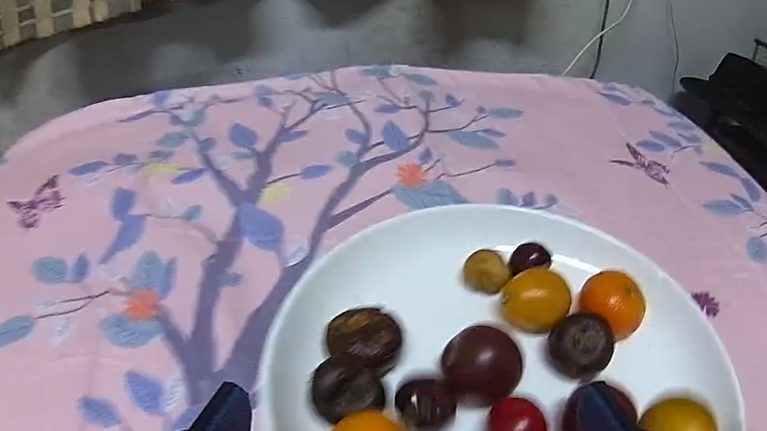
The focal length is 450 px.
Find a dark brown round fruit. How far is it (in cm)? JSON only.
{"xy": [344, 386], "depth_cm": 19.9}
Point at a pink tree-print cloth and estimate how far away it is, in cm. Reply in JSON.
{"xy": [120, 267], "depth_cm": 26.8}
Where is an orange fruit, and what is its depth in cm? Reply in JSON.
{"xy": [608, 294], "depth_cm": 24.5}
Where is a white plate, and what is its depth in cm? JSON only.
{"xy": [405, 264], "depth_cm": 27.8}
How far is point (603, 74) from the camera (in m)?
1.001
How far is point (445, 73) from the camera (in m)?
0.528
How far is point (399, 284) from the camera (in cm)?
27.1
